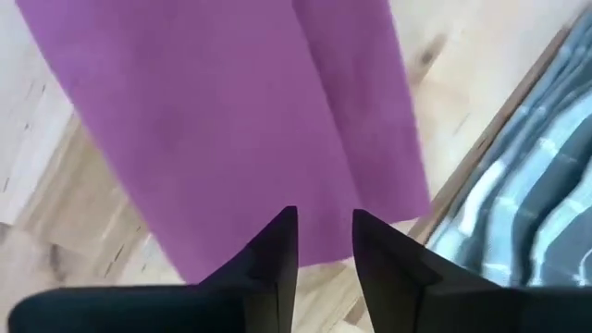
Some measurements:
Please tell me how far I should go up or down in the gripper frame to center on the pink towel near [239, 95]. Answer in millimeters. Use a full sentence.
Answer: It's 39 mm up.
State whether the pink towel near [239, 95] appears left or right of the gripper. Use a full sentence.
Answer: Measured against the claw, the pink towel lies left.
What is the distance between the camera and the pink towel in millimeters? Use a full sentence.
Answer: The pink towel sits 132 mm from the camera.
